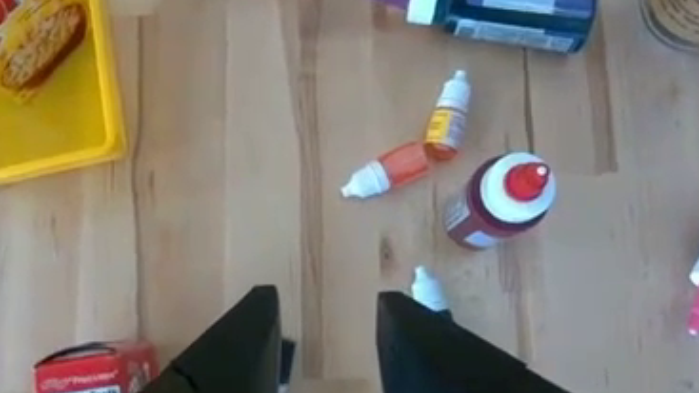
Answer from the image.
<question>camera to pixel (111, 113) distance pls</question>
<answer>30.4 centimeters.</answer>
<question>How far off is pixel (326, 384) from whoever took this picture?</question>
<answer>33.6 centimeters.</answer>
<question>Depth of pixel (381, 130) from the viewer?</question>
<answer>36.3 centimeters.</answer>
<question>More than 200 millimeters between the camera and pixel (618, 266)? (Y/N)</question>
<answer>Y.</answer>
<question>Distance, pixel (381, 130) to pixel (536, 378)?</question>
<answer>29.4 centimeters.</answer>
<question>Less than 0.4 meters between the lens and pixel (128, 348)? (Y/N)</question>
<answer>Y.</answer>
